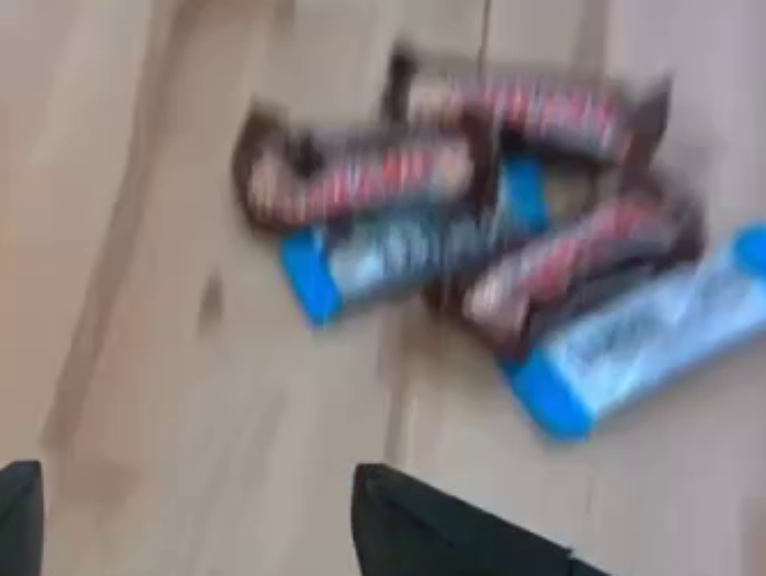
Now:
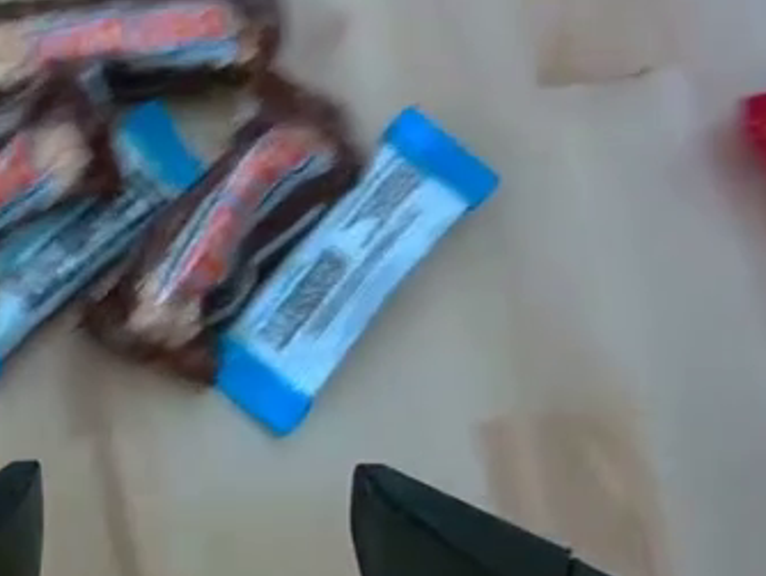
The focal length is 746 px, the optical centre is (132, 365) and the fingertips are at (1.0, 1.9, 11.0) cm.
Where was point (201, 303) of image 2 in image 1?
[526, 313]
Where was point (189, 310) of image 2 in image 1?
[516, 312]
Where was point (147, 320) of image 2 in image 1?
[480, 309]
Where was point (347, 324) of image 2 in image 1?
[645, 374]
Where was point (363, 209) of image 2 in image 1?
[691, 290]
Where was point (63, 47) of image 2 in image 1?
[475, 98]
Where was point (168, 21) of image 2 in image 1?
[566, 104]
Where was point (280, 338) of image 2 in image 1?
[582, 363]
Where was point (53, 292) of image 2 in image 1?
[410, 267]
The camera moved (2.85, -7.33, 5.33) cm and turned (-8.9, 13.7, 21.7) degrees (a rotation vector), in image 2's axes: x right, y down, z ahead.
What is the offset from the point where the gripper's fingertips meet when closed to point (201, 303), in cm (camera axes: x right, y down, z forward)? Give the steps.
In image 1: (526, 313)
Lens distortion: small
Corrected for the turn = (526, 313) rotated by (8.9, -13.7, -21.7) degrees = (269, 102)
Shift in y = 102 - 303 = -201 px
Pixels from centre = 102 - 365 = -263 px
Depth = (focal length × move down - pixels from centre × move ahead) / shift = (746 × (-7.33) - (-263) × 5.33) / (-201) = (-5468.18 - (-1401.79)) / (-201) = -4066.39 / (-201) = 20.2 cm
Right of the camera = (x - centre x) × depth / focal length = (201 - 132) × 20.2 / 746 = 1.9 cm
Down from the camera = (y - centre y) × depth / focal length = (303 - 365) × 20.2 / 746 = -1.7 cm
Offset = (right, down, depth) - fingertips = (1.9, -1.7, 20.2) - (1.0, 1.9, 11.0) = (0.9, -3.6, 9.2) cm
Between the fingers? no
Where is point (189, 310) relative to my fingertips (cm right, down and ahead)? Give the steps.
In image 1: (516, 312)
Lens distortion: small
Corrected for the turn = (516, 312) rotated by (8.9, -13.7, -21.7) degrees = (260, 104)
Shift in y = 104 - 310 = -206 px
Pixels from centre = 104 - 365 = -261 px
Depth = (focal length × move down - pixels from centre × move ahead) / shift = (746 × (-7.33) - (-261) × 5.33) / (-206) = (-5468.18 - (-1391.13)) / (-206) = -4077.05 / (-206) = 19.8 cm
Right of the camera = (x - centre x) × depth / focal length = (189 - 132) × 19.8 / 746 = 1.5 cm
Down from the camera = (y - centre y) × depth / focal length = (310 - 365) × 19.8 / 746 = -1.5 cm
Offset = (right, down, depth) - fingertips = (1.5, -1.5, 19.8) - (1.0, 1.9, 11.0) = (0.5, -3.4, 8.8) cm
Between the fingers? no
